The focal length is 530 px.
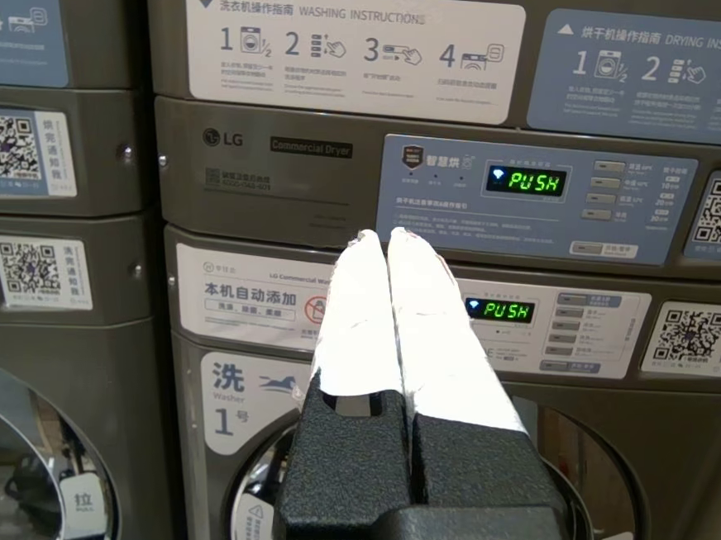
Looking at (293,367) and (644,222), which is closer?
(644,222)

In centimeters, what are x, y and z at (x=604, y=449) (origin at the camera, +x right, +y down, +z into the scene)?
(29.0, 21.4, 65.1)

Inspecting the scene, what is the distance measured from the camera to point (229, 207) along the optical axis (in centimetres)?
53.1

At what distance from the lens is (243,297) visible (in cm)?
57.2

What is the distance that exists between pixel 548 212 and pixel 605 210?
0.052 meters

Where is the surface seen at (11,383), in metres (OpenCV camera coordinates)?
(-0.430, 0.140, 0.649)

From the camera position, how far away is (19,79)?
0.498 metres

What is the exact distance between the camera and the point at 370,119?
0.481 metres

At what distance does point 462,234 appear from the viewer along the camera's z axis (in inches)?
20.41

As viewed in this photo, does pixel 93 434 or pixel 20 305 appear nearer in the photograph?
pixel 20 305

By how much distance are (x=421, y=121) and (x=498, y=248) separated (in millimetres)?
143

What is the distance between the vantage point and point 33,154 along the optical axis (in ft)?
1.737

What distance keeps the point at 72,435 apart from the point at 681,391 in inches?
29.11

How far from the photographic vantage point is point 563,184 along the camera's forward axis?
496 millimetres

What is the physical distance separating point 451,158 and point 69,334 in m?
0.475

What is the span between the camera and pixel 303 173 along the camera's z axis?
508 mm

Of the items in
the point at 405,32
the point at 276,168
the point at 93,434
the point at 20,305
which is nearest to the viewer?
the point at 405,32

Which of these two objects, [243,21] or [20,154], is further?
[20,154]

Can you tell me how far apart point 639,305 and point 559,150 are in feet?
0.626

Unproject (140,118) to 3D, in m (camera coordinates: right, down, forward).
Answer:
(-0.227, -0.157, 0.552)

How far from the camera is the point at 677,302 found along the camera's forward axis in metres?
0.557

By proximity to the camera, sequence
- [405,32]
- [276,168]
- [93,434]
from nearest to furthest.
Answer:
[405,32] → [276,168] → [93,434]

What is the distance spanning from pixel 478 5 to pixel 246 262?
317 millimetres
